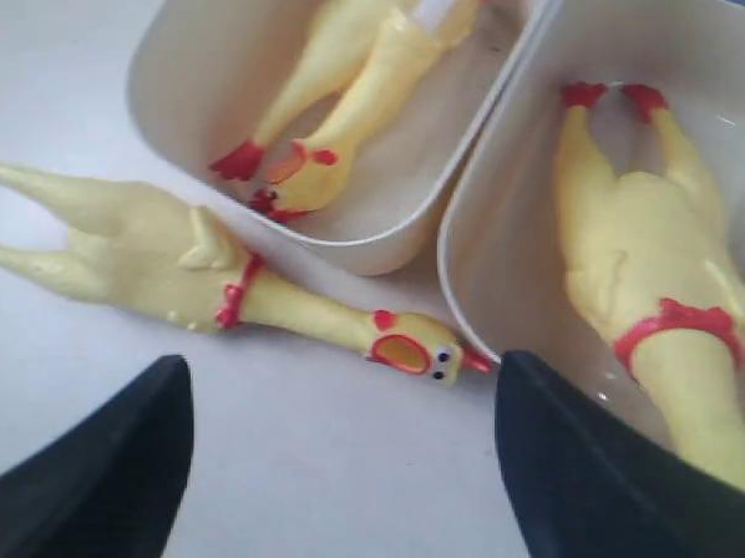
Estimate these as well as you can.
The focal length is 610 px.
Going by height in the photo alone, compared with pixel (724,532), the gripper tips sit higher.
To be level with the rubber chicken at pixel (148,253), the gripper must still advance 0.252m.
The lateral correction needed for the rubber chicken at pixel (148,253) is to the left.
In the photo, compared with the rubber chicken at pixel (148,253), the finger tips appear lower.
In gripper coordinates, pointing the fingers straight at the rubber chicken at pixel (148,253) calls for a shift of 0.118m to the left and 0.073m down.
